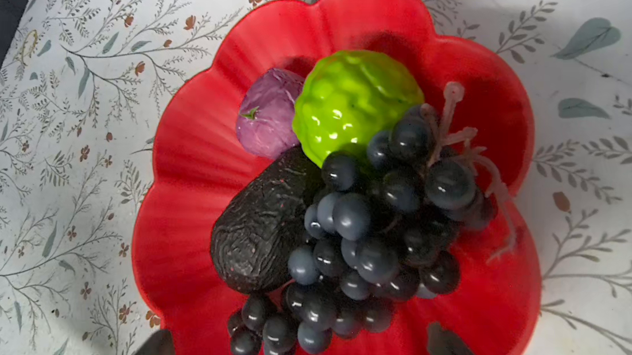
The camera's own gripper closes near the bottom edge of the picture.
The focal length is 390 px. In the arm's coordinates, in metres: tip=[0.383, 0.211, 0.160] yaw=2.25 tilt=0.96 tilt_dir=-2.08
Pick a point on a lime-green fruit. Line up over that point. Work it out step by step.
Lime-green fruit: pixel (355, 106)
Spot straight below the gripper: (418, 327)
Gap right in the picture ≈ -0.008 m
Gap up in the picture ≈ 0.095 m
Picture right, in the arm's axes = (cos(yaw), sin(yaw)) = (cos(2.25), sin(2.25)) = (-0.628, 0.778)
Picture up, in the arm's axes = (-sin(yaw), cos(yaw)) = (-0.778, -0.628)
Move = gap right × picture right + gap up × picture up = -0.008 × (-0.628, 0.778) + 0.095 × (-0.778, -0.628) = (-0.069, -0.066) m
Target = tip + move = (0.383, 0.211) + (-0.069, -0.066) = (0.314, 0.145) m
Distance to move = √((-0.069)² + (-0.066)²) = 0.095 m
Lined up before moving (within 0.02 m)? 0.095 ≥ 0.02, so no
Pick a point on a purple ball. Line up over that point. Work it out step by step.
Purple ball: pixel (268, 115)
Spot straight below the gripper: (418, 327)
Gap right in the picture ≈ -0.069 m
Gap up in the picture ≈ 0.111 m
Picture right, in the arm's axes = (cos(yaw), sin(yaw)) = (cos(2.25), sin(2.25)) = (-0.628, 0.778)
Picture up, in the arm's axes = (-sin(yaw), cos(yaw)) = (-0.778, -0.628)
Move = gap right × picture right + gap up × picture up = -0.069 × (-0.628, 0.778) + 0.111 × (-0.778, -0.628) = (-0.043, -0.123) m
Target = tip + move = (0.383, 0.211) + (-0.043, -0.123) = (0.340, 0.088) m
Distance to move = √((-0.043)² + (-0.123)²) = 0.130 m
Lined up before moving (within 0.02 m)? 0.130 ≥ 0.02, so no
